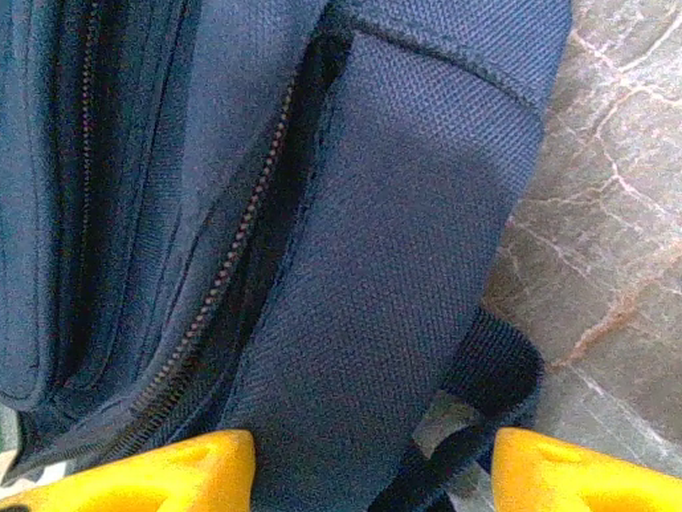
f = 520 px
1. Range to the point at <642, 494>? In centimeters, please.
6.7cm
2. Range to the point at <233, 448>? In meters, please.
0.083m
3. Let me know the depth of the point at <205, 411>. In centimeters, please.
12.4cm
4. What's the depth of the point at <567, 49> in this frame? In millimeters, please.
101mm
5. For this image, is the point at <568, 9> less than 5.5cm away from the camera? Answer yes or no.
no
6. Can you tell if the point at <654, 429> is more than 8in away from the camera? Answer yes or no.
no
